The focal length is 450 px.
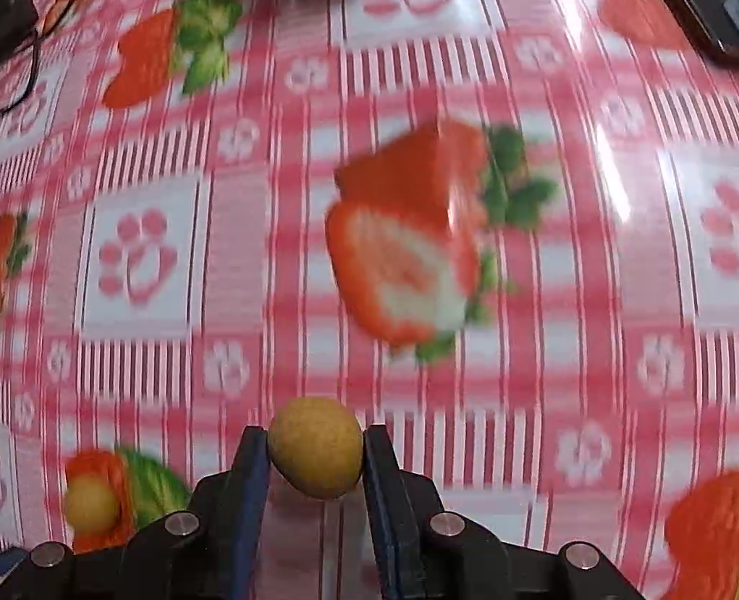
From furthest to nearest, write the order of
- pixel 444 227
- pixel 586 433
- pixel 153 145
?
pixel 153 145 > pixel 444 227 > pixel 586 433

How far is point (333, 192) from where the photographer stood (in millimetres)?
161

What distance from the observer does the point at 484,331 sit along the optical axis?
0.465 ft

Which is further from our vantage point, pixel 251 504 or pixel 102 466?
pixel 102 466

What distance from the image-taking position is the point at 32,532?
0.167 m

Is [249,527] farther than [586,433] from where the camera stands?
No

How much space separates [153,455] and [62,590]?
11.7cm

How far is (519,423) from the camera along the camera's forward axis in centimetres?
13.5

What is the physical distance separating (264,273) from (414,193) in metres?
0.061

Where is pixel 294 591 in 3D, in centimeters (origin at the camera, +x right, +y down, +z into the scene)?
(-2.5, 10.7, 13.8)

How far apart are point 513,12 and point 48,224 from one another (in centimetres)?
25.3

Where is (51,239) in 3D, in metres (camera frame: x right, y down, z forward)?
(-0.165, -0.034, 0.192)

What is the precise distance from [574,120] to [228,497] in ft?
0.539

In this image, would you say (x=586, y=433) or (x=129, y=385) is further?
(x=129, y=385)

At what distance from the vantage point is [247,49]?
18.3 cm

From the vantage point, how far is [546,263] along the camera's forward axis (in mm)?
141

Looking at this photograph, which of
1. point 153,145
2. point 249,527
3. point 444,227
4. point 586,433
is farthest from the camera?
point 153,145

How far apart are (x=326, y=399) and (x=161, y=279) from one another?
0.324 feet

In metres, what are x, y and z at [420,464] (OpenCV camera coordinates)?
(0.017, 0.052, 0.137)

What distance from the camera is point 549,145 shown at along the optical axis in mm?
147

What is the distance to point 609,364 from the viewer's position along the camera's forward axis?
0.431 feet

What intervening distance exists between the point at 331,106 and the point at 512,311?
0.343ft

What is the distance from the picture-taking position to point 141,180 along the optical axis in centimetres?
18.3
